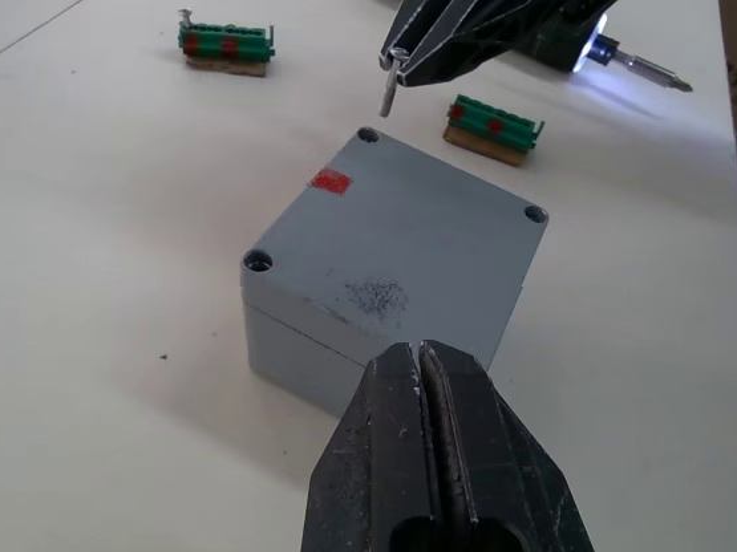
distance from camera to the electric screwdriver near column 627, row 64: 0.33 meters
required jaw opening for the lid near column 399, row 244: 0.07 meters
